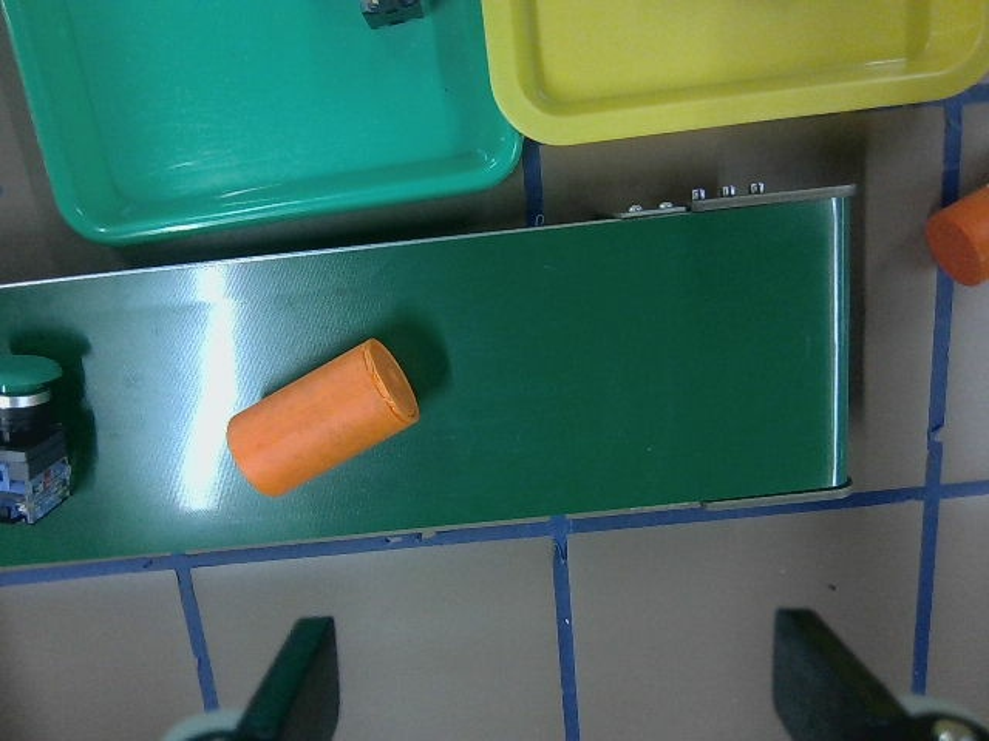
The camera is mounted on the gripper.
the green tray seen at <187, 115> along-axis distance ahead of gripper (centimeters): 25.2
distance from camera to the green button (centimeters): 34.2
the green button left-right relation to gripper: left
the green tray seen at <187, 115> L/R of the fingertips: left
